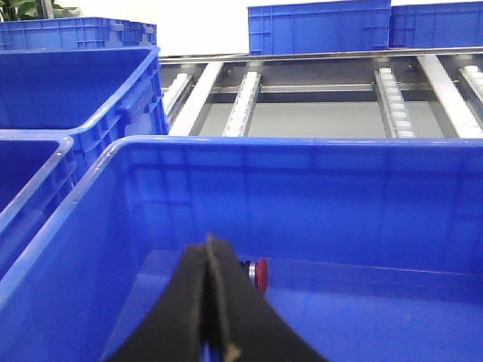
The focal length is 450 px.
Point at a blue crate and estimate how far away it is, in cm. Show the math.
Pixel: (352, 25)
Edge pixels: (248, 30), (390, 23)
Apparent span = √((390 − 248)² + (30 − 23)²) = 142 px
Real span ≈ 42.1 cm
Depth = focal length × real span / apparent span = 450 × 42.1 / 142 = 133.4 cm
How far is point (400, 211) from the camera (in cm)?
46.0
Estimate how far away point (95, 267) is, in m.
0.43
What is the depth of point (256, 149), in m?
0.46
